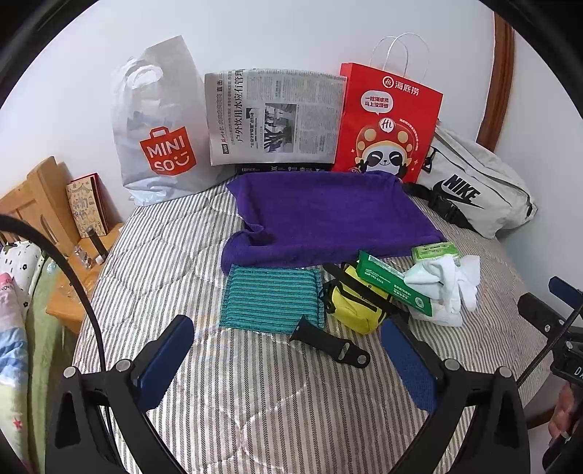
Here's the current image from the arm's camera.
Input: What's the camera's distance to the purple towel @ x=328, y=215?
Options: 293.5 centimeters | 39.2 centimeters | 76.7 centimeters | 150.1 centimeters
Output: 39.2 centimeters
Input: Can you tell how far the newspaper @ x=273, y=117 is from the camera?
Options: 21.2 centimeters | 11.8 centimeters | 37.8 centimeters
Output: 37.8 centimeters
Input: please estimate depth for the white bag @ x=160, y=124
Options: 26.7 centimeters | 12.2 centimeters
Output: 26.7 centimeters
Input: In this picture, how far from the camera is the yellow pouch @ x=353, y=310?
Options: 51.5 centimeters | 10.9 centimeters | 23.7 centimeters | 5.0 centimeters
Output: 23.7 centimeters
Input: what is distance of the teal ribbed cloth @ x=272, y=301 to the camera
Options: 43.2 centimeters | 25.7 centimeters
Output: 25.7 centimeters
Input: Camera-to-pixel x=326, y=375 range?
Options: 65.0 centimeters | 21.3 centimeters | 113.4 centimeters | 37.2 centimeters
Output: 21.3 centimeters
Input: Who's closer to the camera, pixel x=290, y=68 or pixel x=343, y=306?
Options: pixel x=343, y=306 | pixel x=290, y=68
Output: pixel x=343, y=306
